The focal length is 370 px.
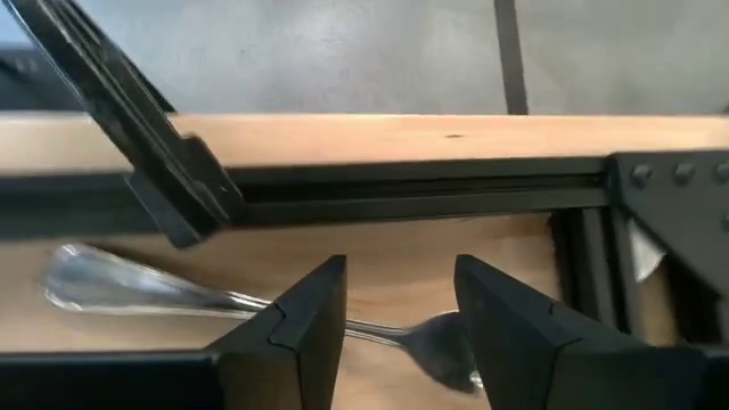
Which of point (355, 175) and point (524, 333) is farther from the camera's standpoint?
point (355, 175)

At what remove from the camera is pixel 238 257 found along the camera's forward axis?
12.7 centimetres

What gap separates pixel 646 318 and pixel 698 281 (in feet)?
0.077

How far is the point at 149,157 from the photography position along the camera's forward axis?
94 millimetres

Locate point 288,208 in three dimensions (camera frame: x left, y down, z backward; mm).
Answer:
(27, 1, -120)

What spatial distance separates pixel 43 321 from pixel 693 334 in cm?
23.6

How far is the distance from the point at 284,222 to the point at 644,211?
0.131 metres

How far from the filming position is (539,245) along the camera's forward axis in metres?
0.148

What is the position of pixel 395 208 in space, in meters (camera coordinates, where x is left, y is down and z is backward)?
(-0.008, 0.001, -0.125)

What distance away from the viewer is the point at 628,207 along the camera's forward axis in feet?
0.448

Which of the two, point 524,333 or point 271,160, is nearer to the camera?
point 524,333

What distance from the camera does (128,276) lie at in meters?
0.117

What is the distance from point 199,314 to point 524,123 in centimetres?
14.2

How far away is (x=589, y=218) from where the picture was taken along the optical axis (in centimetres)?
13.8

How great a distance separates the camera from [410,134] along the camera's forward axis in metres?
0.144

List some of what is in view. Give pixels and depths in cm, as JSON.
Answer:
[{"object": "black frame rail", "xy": [398, 195], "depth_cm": 12.8}, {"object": "fork", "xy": [228, 306], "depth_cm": 12.3}]

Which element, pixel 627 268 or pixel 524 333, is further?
pixel 627 268

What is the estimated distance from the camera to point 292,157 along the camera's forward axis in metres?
0.135
